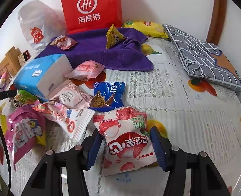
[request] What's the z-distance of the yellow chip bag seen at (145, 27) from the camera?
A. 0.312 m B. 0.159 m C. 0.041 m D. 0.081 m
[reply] A
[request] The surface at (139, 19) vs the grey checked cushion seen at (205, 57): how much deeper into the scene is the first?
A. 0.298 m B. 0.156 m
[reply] B
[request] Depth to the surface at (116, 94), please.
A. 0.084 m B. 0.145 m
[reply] B
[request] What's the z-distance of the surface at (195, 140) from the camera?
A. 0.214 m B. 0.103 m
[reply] B
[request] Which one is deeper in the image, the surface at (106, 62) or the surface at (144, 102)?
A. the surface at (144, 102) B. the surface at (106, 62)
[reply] B
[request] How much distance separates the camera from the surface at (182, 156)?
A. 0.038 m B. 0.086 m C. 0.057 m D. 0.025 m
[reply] C
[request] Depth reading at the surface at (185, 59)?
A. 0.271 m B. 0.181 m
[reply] B
